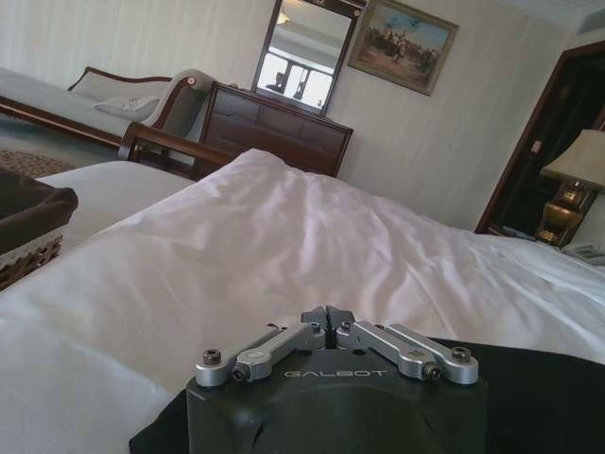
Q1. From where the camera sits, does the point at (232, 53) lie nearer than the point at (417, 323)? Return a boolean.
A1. False

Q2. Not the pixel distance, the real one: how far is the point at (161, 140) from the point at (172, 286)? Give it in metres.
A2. Straight-line distance, the point at (161, 140) to the point at (172, 286): 1.37 metres.

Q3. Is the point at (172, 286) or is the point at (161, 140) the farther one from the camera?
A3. Of the point at (172, 286) and the point at (161, 140), the one with the larger depth is the point at (161, 140).

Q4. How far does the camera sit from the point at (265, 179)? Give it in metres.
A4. The camera is separated from the point at (265, 179) by 1.08 metres.

